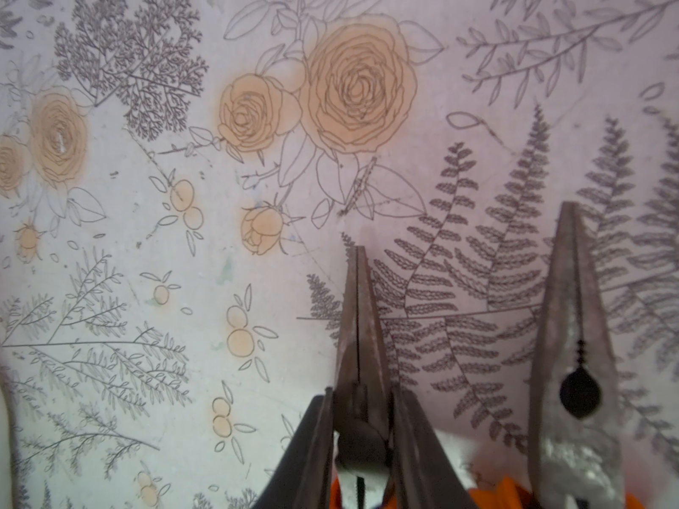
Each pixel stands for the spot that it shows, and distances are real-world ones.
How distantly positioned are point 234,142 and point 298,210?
0.03 m

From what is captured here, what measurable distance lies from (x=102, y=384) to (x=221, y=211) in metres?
0.10

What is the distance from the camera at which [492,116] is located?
3.13 inches

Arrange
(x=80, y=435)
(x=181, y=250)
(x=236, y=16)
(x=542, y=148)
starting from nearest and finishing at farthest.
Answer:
(x=542, y=148), (x=236, y=16), (x=181, y=250), (x=80, y=435)

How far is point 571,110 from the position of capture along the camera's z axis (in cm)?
7.3

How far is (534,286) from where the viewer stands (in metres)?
0.08

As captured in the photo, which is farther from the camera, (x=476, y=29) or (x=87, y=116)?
(x=87, y=116)

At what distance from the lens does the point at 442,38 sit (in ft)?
0.27

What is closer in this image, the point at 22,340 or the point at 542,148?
the point at 542,148

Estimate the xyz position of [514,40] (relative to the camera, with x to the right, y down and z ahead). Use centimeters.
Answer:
(4.9, -5.6, 7.5)

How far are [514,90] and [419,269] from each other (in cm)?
5.6

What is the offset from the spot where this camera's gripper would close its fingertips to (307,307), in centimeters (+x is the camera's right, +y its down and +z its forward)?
(-1.9, -3.1, 1.0)

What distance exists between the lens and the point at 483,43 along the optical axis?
78 mm

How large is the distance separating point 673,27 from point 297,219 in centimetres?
11.3

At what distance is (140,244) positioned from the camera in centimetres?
12.5

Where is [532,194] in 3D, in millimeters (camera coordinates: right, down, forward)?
(56, -16, 79)

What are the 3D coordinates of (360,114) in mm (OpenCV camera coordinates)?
(7, -42, 91)

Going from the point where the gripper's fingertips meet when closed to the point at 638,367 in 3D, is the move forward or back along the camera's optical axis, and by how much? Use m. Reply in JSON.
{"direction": "back", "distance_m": 0.019}

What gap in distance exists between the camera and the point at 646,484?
8.0cm

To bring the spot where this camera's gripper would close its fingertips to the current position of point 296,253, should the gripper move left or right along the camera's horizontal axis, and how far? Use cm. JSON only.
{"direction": "left", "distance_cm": 2.3}

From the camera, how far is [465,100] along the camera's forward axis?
0.266 ft

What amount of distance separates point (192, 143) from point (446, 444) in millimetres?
136

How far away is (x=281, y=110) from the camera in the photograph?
0.10 m

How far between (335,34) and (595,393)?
0.12 m

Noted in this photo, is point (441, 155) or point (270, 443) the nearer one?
point (441, 155)

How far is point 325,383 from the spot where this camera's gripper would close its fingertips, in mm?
18

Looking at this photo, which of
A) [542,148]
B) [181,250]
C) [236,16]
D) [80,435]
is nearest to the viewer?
[542,148]
